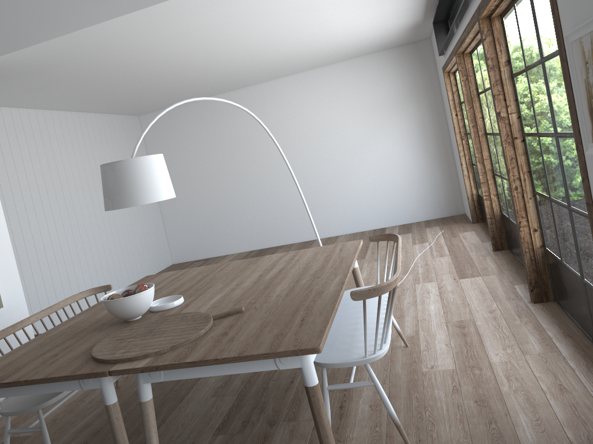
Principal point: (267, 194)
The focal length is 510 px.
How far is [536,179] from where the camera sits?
364cm

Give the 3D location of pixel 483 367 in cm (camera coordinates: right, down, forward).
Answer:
(130, 103, 306)

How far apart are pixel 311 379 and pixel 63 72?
14.7ft

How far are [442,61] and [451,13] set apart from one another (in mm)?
1062

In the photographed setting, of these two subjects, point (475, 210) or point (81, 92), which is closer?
point (81, 92)

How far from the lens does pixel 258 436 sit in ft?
9.31

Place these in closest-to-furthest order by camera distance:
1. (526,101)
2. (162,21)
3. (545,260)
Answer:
(526,101)
(545,260)
(162,21)

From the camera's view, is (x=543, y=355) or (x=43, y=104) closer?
(x=543, y=355)

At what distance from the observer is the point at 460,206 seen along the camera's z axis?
26.9 feet

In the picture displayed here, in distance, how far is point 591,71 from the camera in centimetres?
179

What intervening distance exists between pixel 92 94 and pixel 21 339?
3.48 m

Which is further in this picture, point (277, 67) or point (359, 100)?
point (359, 100)

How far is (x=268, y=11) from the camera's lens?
4760 mm

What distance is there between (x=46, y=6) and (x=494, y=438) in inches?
103

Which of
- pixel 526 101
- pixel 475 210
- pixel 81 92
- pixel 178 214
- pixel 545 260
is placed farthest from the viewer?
pixel 178 214

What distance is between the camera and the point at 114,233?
8022 mm

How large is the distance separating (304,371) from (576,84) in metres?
1.53

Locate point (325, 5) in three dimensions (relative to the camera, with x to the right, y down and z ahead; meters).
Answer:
(0.56, -1.84, 4.97)

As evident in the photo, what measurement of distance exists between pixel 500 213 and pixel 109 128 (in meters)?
6.05

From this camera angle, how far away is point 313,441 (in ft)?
8.77

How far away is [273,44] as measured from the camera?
20.1ft

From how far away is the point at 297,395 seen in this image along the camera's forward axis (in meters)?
3.22

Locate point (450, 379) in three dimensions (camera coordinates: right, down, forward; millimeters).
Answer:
(1078, 1086, 3001)
